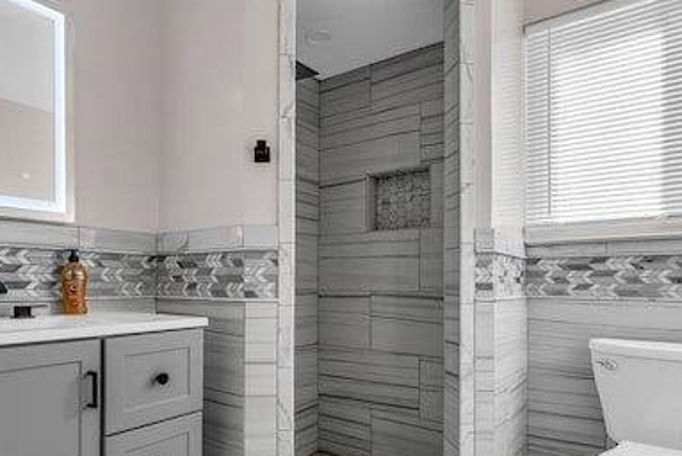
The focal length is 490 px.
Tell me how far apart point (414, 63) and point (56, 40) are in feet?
5.58

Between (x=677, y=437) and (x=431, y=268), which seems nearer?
(x=677, y=437)

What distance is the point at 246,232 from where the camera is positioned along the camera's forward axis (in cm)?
172

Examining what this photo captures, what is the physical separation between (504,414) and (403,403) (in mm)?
719

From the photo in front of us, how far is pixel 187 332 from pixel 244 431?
0.44 m

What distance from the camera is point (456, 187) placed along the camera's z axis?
6.32 feet

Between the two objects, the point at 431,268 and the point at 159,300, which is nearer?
the point at 159,300

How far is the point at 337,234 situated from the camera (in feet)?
9.47

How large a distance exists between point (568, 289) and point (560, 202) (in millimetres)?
383

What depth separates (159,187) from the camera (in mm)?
2028

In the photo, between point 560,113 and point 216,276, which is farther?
point 560,113

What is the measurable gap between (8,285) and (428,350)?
6.17 ft

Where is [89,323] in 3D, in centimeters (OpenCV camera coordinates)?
(-73, 28, 134)

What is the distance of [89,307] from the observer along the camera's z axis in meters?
1.74

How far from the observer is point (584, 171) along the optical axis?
221 cm

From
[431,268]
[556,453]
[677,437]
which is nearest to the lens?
[677,437]

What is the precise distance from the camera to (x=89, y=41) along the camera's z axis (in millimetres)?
1857

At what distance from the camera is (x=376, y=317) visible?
8.81ft

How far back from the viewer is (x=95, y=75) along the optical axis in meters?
1.86

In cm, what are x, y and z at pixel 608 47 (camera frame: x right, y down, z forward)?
(110, -73, 222)

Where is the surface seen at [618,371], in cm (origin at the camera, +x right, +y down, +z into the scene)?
(100, 53, 181)

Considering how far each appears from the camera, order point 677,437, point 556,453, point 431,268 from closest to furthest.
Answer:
1. point 677,437
2. point 556,453
3. point 431,268

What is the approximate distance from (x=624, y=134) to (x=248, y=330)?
5.63 feet
